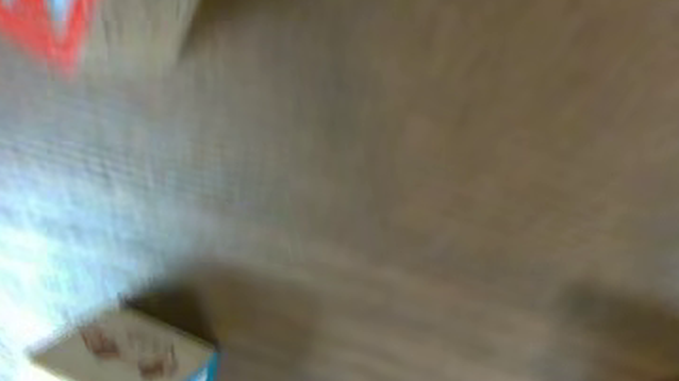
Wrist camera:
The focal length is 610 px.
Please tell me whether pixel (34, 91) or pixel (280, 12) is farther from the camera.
pixel (34, 91)
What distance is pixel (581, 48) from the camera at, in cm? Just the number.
11
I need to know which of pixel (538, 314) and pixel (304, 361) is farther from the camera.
pixel (304, 361)
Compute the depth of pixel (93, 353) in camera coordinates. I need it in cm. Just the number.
14
